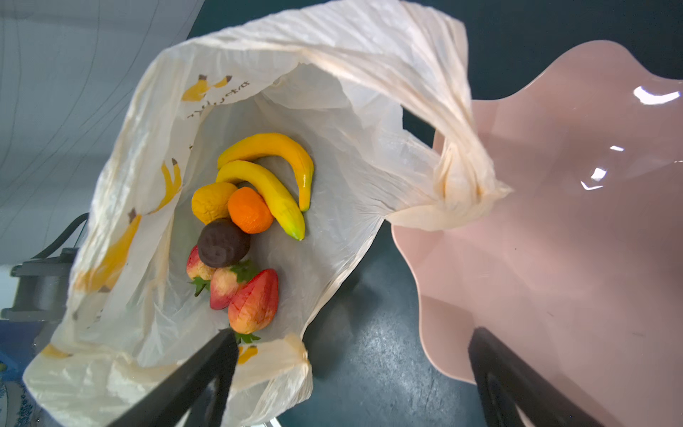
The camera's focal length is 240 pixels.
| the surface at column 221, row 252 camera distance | 0.287 m. |
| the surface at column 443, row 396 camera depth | 0.227 m. |
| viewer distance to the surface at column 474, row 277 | 0.204 m. |
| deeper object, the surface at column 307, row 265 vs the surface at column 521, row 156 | The surface at column 307, row 265. |
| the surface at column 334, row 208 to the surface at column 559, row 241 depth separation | 0.102 m. |
